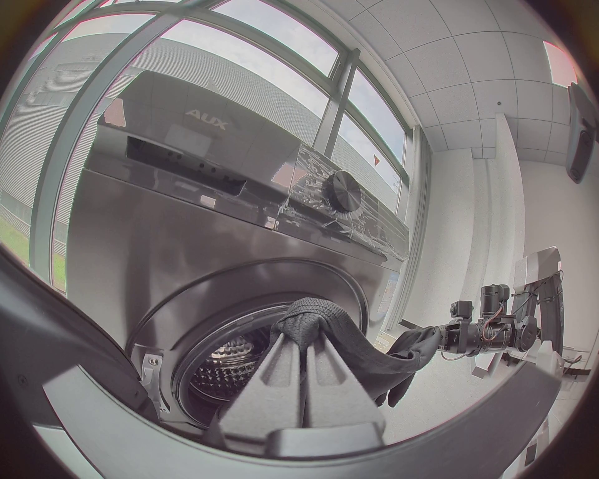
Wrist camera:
Prompt: Which one is closer to the lens, the spot at column 246, row 270 or the spot at column 371, row 265, in this image? Return JSON.
Response: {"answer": "spot at column 246, row 270"}

Prompt: Which is the closer of the two, the spot at column 423, row 308 or the spot at column 185, row 162? Return JSON.
Response: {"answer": "spot at column 185, row 162"}

Prompt: Can you measure the spot at column 185, row 162 to the spot at column 246, row 270 in inches? Return JSON.
Response: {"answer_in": 4.8}

Prompt: the spot at column 366, row 226 or the spot at column 182, row 181 nearer to camera
Return JSON.
Response: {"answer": "spot at column 182, row 181"}

Prompt: Tell me the distance from the viewpoint to the spot at column 394, row 122. [inches] Return JSON.
Response: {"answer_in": 66.1}

Prompt: What is the distance between the spot at column 182, row 181 and the spot at column 394, row 122, measured point to point in inches? Return JSON.
Response: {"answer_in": 101.3}

